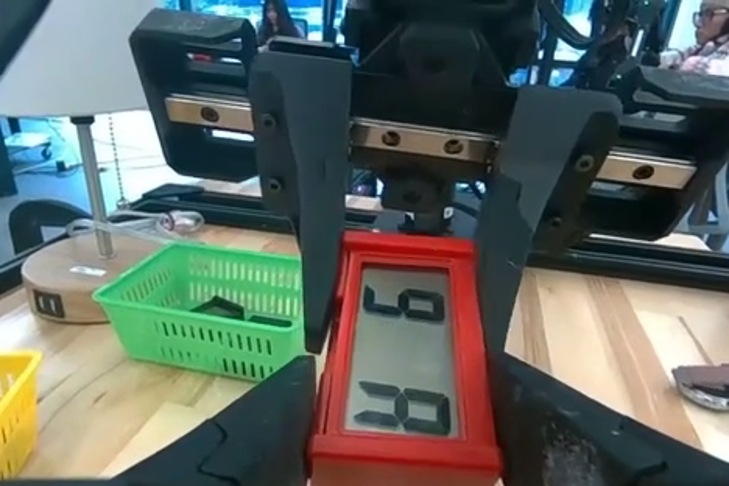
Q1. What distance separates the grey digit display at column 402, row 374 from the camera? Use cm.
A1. 10.4 centimetres.

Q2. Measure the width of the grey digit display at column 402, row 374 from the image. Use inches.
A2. 0.9 inches.

